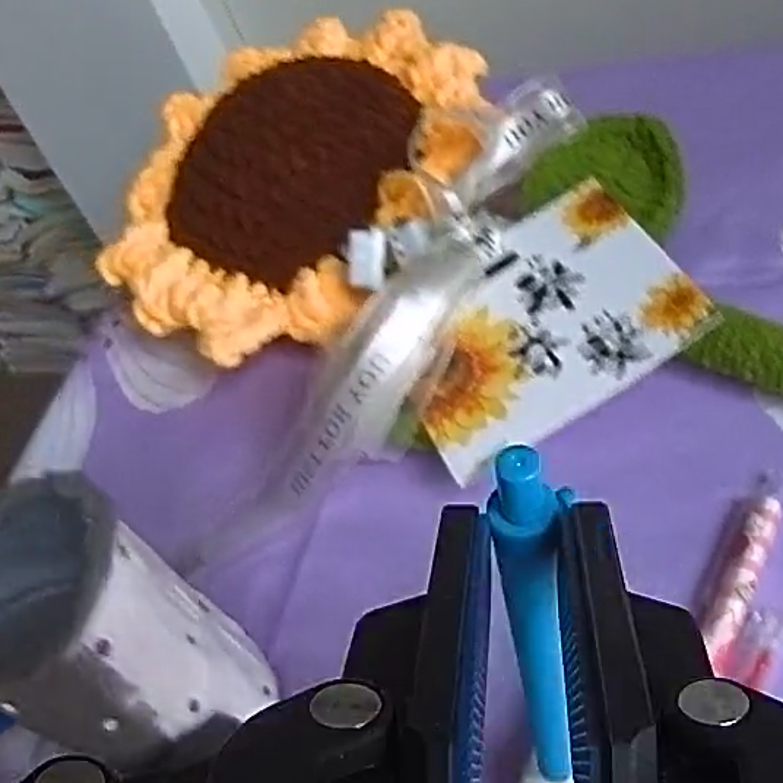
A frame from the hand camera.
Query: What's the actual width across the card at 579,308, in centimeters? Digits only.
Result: 10.1
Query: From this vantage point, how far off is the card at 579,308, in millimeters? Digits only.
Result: 331
